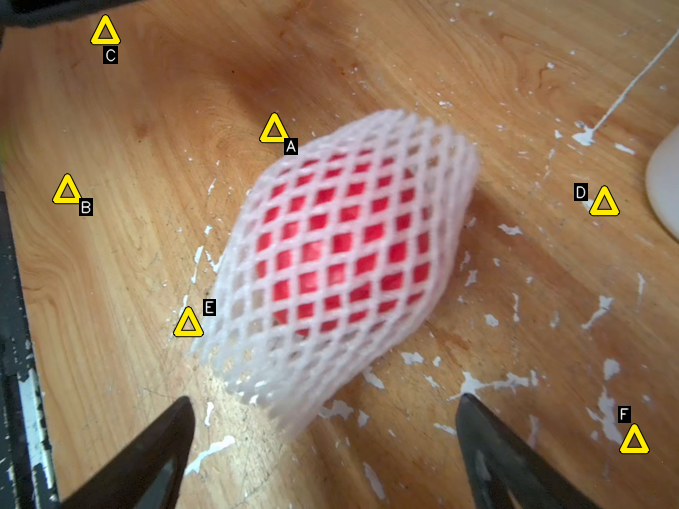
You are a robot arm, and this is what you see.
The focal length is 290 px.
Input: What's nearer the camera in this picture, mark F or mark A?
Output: Mark F
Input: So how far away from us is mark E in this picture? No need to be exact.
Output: 17 cm
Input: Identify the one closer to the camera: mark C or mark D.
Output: Mark D
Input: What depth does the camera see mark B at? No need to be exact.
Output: 21 cm
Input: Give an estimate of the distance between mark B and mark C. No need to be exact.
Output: 19 cm
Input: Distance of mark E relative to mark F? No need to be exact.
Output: 22 cm
